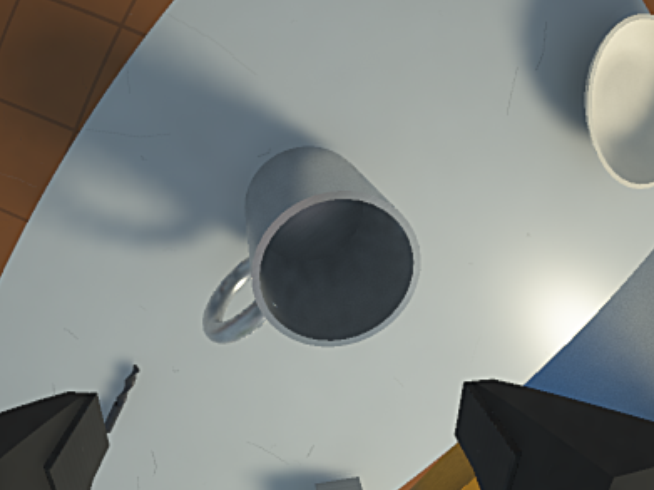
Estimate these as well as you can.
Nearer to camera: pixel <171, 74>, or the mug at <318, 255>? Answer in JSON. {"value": "pixel <171, 74>"}
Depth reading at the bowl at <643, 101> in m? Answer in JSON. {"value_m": 0.258}
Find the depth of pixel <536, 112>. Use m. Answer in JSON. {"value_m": 0.254}
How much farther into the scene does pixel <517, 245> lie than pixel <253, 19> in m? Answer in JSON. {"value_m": 0.077}
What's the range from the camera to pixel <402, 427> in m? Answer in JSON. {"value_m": 0.332}
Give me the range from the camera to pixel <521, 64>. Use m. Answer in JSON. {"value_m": 0.242}
